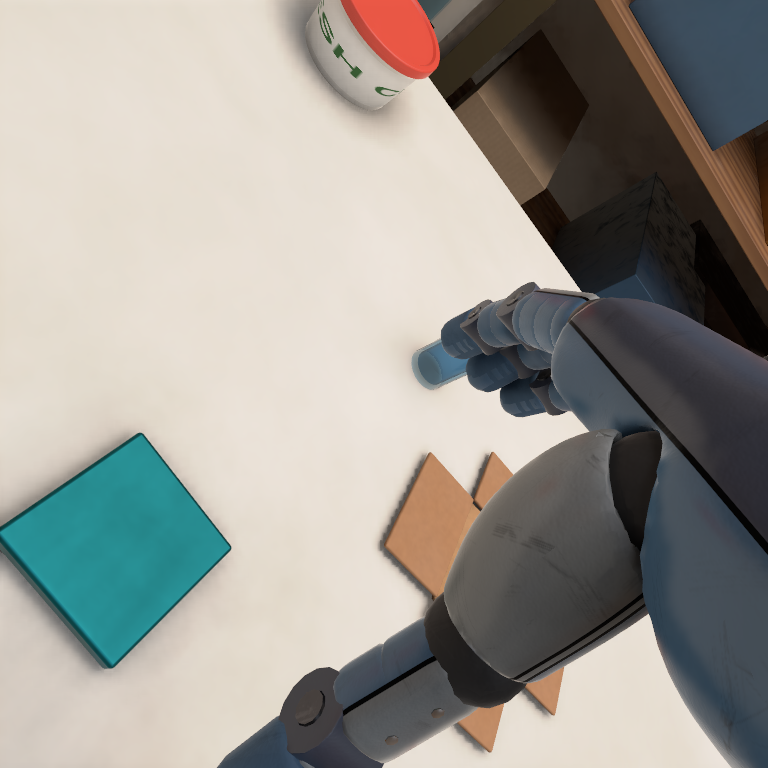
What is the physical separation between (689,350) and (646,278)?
122.9 cm

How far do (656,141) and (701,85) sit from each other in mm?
926

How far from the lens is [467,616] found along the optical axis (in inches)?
3.43

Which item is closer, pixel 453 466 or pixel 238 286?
pixel 238 286

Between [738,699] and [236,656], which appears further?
[236,656]

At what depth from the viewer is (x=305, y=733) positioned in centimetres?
9.5

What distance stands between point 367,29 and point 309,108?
69 millimetres

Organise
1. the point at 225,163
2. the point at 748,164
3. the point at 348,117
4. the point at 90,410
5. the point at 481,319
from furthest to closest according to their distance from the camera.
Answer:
the point at 748,164 > the point at 348,117 > the point at 225,163 > the point at 90,410 > the point at 481,319

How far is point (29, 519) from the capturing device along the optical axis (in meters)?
0.227

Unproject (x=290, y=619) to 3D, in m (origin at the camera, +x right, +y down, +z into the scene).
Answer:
(-0.047, 0.119, 0.298)

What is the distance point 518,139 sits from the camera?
1116mm

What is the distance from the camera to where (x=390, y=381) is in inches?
16.03

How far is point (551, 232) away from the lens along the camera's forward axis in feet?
5.498

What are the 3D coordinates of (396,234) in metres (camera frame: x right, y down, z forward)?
(0.010, -0.119, 0.470)

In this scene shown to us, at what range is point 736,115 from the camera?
3.065 feet

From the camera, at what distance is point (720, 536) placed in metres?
0.060

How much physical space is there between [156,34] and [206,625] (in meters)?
0.348

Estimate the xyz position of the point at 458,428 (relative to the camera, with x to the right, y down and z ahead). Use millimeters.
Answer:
(56, 33, 441)

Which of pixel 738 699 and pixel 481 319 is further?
pixel 481 319

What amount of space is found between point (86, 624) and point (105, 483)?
5.5 centimetres

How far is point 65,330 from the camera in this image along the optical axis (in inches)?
10.63

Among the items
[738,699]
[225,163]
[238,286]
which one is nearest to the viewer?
[738,699]

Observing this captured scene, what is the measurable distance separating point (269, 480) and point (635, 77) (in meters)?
1.824
